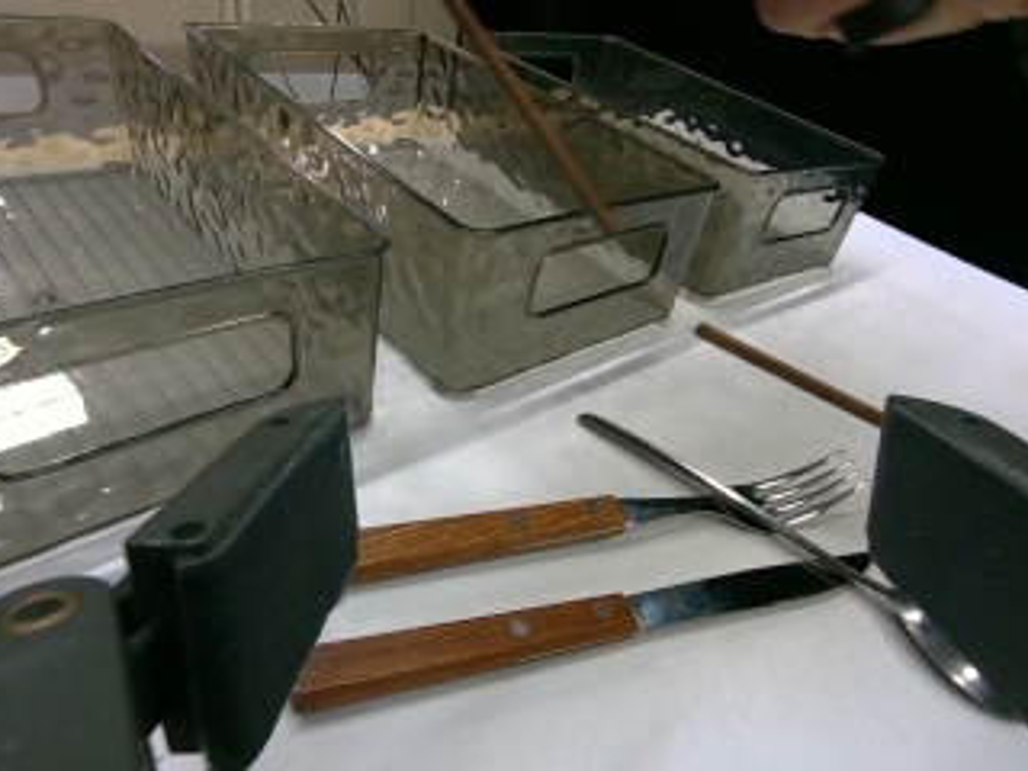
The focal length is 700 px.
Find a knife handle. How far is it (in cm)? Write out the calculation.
Position in the image: (367, 666)
Opposite edges: (456, 620), (467, 677)
Apparent span = √((467 − 456)² + (677 − 620)²) = 58 px
Actual span ≈ 1.5 cm
Distance from the camera = focal length × actual span ÷ apparent span = 700 × 1.5 ÷ 58 = 18.1 cm
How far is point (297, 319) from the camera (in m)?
0.211
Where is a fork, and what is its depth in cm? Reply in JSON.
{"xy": [448, 541], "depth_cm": 21.8}
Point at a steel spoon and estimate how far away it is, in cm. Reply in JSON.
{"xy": [721, 489], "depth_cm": 26.7}
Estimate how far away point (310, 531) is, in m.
0.081
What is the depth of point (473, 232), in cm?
24.2
